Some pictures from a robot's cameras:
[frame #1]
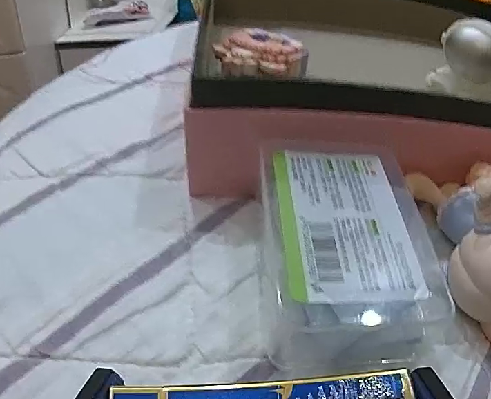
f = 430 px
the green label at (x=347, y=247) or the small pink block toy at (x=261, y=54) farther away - the small pink block toy
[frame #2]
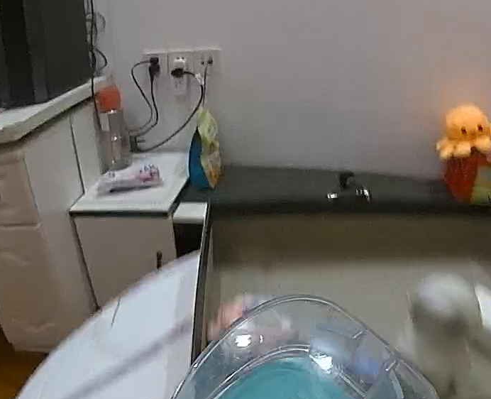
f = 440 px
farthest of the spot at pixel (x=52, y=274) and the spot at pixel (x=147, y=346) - the spot at pixel (x=52, y=274)
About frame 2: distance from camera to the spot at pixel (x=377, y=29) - 1.210 meters
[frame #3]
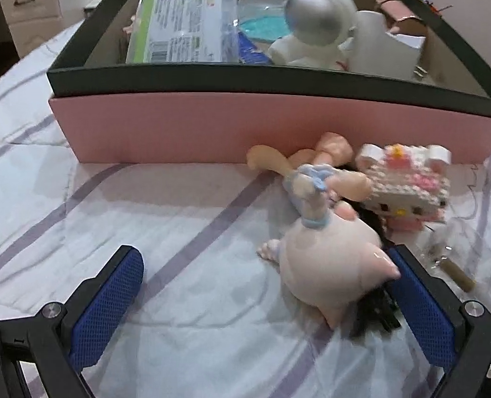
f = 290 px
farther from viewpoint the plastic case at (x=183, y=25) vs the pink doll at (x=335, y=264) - the plastic case
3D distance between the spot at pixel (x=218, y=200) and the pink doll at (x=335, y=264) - 0.064 meters
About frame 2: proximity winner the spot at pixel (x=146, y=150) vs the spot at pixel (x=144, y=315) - the spot at pixel (x=144, y=315)
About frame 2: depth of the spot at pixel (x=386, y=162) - 1.377 meters
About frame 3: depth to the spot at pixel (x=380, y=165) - 0.113 meters
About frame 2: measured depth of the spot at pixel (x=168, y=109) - 1.392 meters
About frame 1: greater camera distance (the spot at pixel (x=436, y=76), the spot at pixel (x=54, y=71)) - the spot at pixel (x=54, y=71)
